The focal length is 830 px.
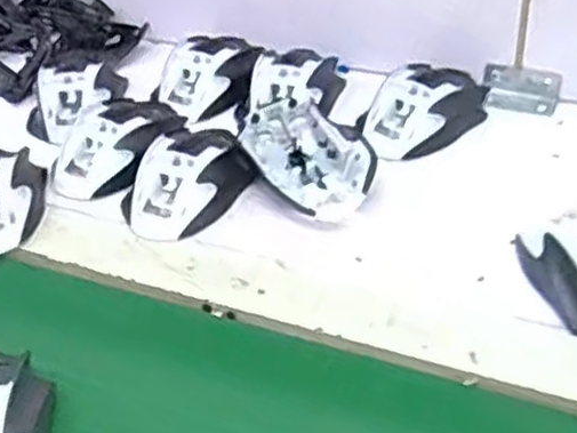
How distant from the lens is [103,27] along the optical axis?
772mm

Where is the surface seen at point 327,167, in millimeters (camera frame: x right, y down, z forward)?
(27, -35, 589)

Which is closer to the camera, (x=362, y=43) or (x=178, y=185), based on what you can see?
(x=178, y=185)

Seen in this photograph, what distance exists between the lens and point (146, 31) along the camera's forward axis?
2.545 feet

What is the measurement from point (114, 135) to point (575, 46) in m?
0.355

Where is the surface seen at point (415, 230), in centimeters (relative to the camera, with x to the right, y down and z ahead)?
(8.5, 0.9, 55.7)

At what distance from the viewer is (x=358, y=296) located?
0.509m

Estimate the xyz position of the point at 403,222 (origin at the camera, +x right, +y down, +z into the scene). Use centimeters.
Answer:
(7.8, 0.4, 56.5)

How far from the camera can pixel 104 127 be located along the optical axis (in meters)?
0.621

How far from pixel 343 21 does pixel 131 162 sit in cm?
22.5

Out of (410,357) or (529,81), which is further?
(529,81)

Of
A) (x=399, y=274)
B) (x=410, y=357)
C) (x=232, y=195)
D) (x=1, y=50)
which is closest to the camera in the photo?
(x=410, y=357)

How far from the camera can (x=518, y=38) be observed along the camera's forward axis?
0.644 m

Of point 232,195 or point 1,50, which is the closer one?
point 232,195

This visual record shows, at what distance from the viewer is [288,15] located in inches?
28.28

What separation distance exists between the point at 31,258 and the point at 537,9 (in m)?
0.410

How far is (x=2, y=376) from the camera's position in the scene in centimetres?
44.6

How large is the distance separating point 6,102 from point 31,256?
21.7 cm

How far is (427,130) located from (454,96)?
0.132 ft

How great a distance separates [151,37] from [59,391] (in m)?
0.407

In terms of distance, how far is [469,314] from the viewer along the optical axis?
49.3cm

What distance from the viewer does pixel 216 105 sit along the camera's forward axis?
679 millimetres

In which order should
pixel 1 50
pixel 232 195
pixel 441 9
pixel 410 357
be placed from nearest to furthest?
pixel 410 357 < pixel 232 195 < pixel 441 9 < pixel 1 50
